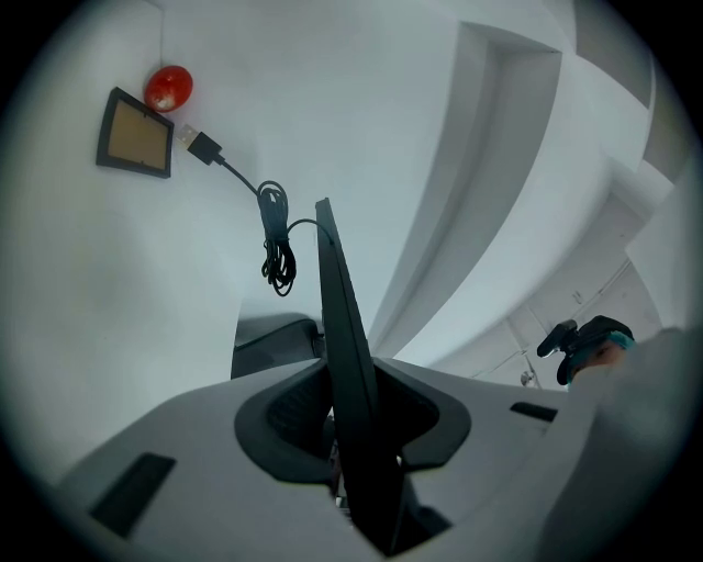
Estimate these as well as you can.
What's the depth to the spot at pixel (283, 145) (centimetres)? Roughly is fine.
26 centimetres

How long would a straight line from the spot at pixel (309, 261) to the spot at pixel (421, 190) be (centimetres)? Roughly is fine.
37 centimetres

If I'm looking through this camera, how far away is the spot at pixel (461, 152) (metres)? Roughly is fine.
0.32 metres

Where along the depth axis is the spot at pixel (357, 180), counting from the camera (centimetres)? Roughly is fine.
35 centimetres

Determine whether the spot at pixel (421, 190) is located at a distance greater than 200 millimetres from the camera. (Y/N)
Y

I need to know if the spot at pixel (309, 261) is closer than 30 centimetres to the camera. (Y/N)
N

